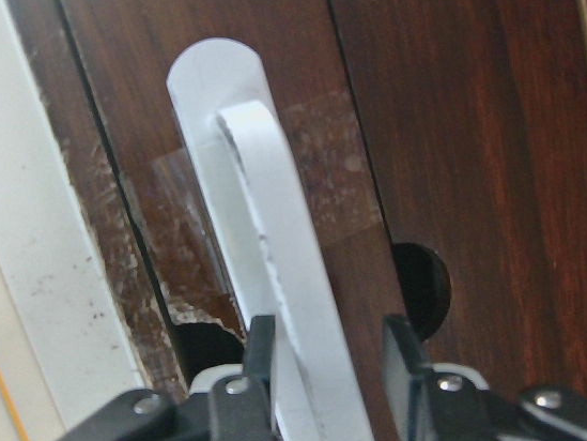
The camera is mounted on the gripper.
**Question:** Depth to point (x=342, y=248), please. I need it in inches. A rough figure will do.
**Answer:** 7 inches, roughly.

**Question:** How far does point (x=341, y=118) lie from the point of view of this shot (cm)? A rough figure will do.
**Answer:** I'd estimate 17 centimetres.

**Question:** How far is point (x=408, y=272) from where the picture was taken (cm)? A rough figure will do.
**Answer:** About 18 centimetres from the camera.

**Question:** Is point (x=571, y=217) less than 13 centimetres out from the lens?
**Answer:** No

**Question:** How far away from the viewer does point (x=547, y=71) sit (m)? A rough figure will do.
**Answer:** Point (x=547, y=71) sits about 0.18 metres away.

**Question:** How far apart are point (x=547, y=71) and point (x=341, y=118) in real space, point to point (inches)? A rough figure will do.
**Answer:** Estimated: 3 inches.

